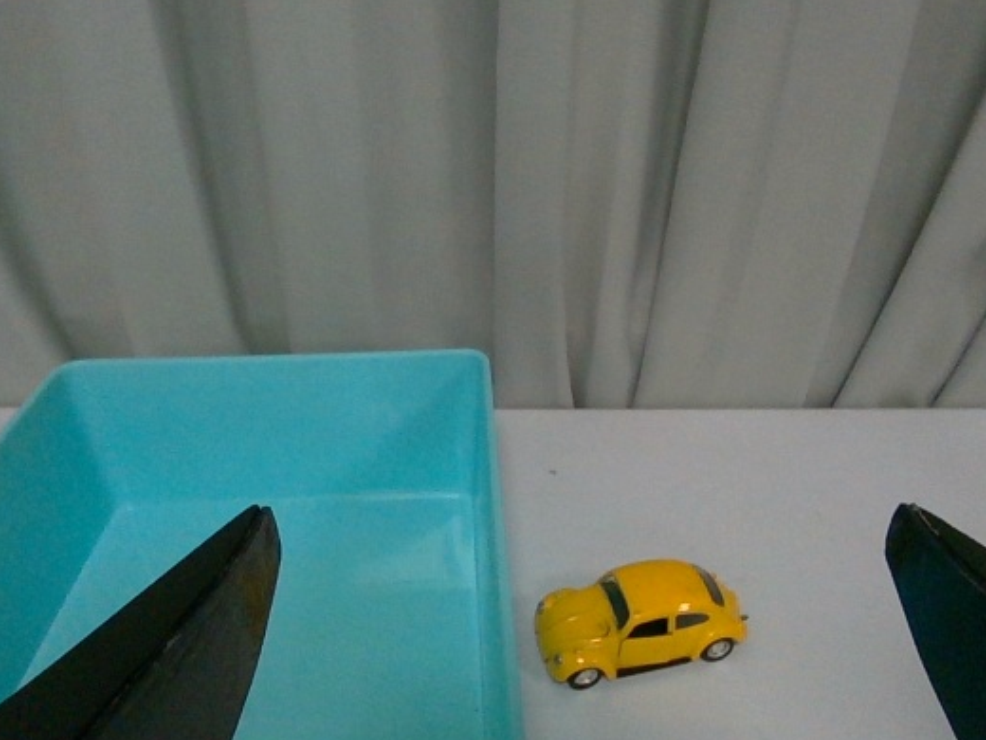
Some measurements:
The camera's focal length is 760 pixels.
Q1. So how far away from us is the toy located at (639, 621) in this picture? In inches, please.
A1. About 14.2 inches from the camera.

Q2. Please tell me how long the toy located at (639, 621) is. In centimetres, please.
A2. Roughly 10.3 centimetres at its longest.

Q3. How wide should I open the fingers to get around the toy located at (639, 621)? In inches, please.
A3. I'd put it at 2.0 inches.

